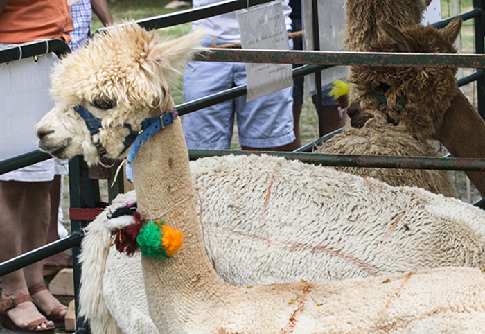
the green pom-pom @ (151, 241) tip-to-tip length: 0.2 ft
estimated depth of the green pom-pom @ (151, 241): 5.0 ft
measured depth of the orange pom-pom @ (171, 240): 5.1 ft
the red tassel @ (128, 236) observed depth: 5.1 ft
